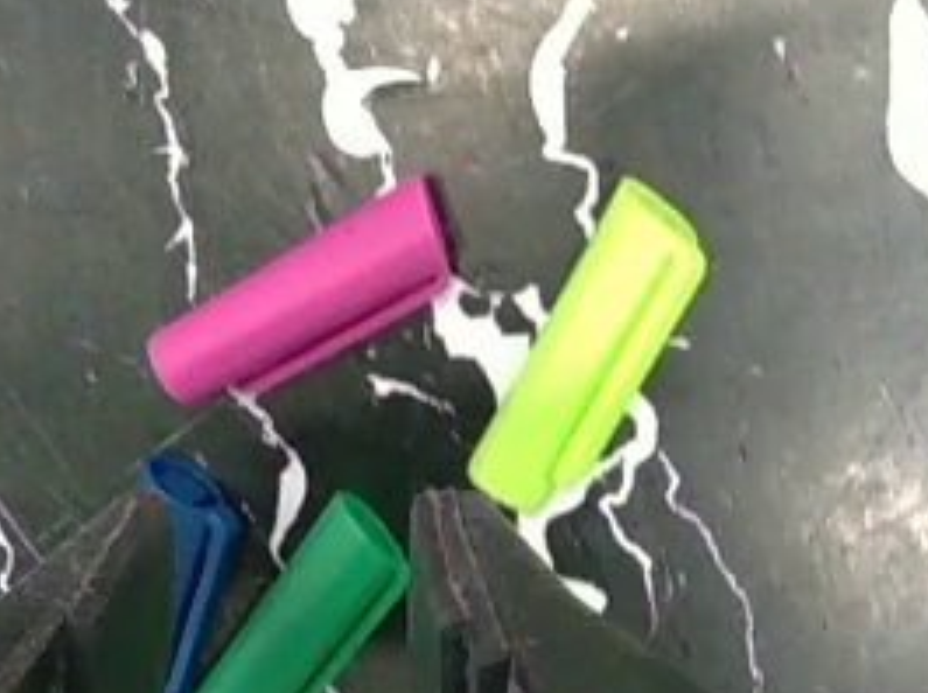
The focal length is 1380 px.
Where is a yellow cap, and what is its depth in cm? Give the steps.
Position in the image: (590, 344)
Edges: (541, 328), (643, 383)
Size in pixels = √((643 − 541)² + (383 − 328)²) = 116 px
Real size ≈ 1.4 cm
Distance = focal length × real size / size in pixels = 1380 × 1.4 / 116 = 16.7 cm
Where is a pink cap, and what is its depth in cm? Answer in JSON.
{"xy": [302, 288], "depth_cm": 17.0}
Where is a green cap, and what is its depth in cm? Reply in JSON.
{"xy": [292, 631], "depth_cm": 18.0}
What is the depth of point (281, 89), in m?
0.18
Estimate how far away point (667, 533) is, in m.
0.18
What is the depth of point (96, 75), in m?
0.18
